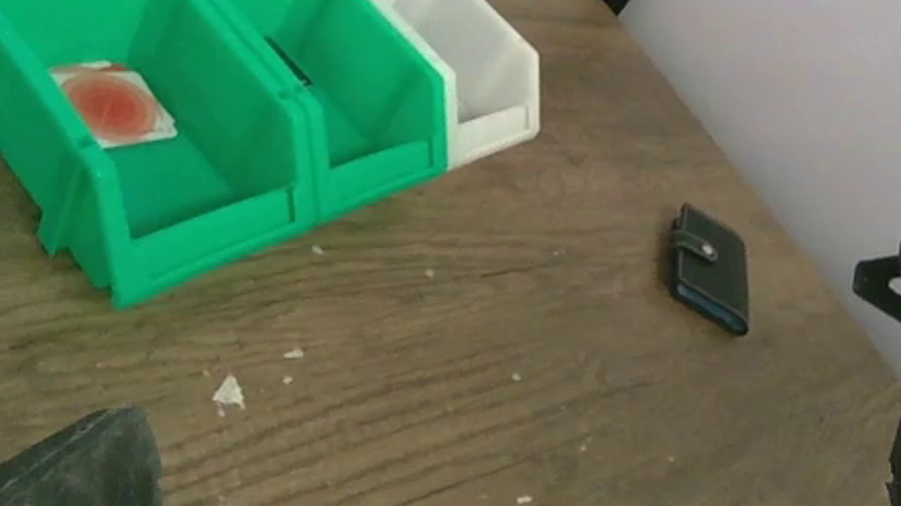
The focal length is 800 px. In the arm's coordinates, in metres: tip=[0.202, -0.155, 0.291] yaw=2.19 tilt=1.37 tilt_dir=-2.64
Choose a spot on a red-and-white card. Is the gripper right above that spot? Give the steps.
Red-and-white card: at (114, 102)
Spot straight below the gripper: below the picture
Offset right in the picture ≈ -0.117 m
Offset up in the picture ≈ 0.330 m
Picture right, in the arm's axes = (cos(yaw), sin(yaw)) = (cos(2.19), sin(2.19)) = (-0.580, 0.814)
Picture up, in the arm's axes = (-sin(yaw), cos(yaw)) = (-0.814, -0.580)
Move = offset right * picture right + offset up * picture up = -0.117 * (-0.580, 0.814) + 0.330 * (-0.814, -0.580) = (-0.201, -0.287) m
New position = tip + move = (0.202, -0.155) + (-0.201, -0.287) = (0.001, -0.442) m
Distance to move = sqrt((-0.201)^2 + (-0.287)^2) = 0.350 m
Lined up (within 0.02 m)? 0.350 >= 0.02, so no
